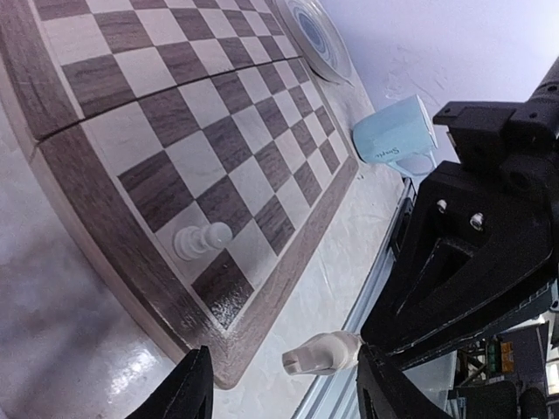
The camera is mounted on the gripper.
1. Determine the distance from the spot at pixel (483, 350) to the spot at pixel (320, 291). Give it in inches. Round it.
Looks like 153 inches.
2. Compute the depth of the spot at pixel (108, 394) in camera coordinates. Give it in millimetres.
Its depth is about 108 millimetres.
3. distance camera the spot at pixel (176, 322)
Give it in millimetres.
The depth is 124 millimetres.
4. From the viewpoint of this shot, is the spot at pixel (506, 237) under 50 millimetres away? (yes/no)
No
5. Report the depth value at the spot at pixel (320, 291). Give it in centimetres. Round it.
The camera is 27 centimetres from the spot at pixel (320, 291).
